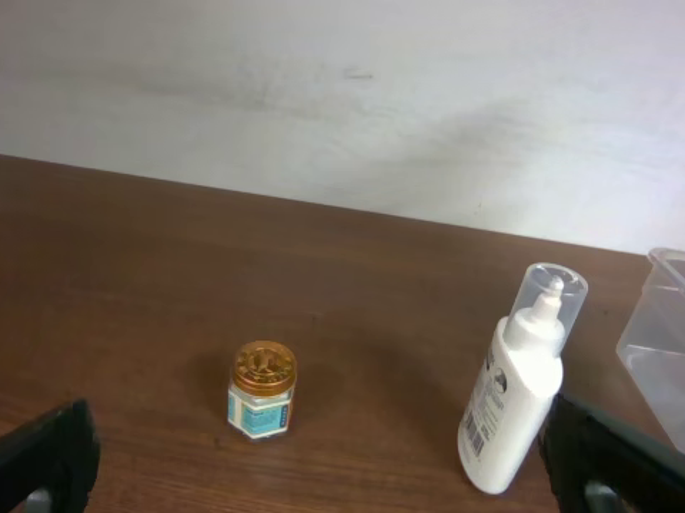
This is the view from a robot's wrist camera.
Prompt: The small gold-lidded jar: how long?
Response: Looks like 60 mm.

Prompt: Am I right that the small gold-lidded jar is wider than 85 mm?
Response: No.

Prompt: When you look at this picture and think about how far things are from the camera, which would you say is nearer, the small gold-lidded jar or the bottle at (518, 382)?
Response: That would be the bottle.

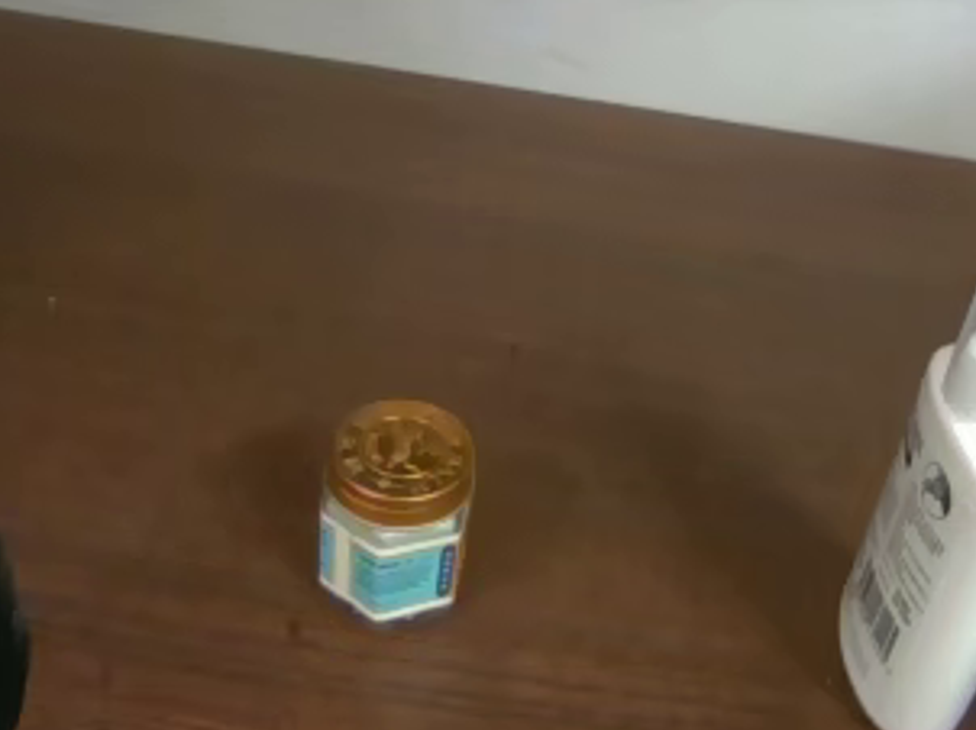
Prompt: The jar: how long?
Response: Looks like 60 mm.

Prompt: Am I right that the jar is wider than 20 mm?
Response: Yes.

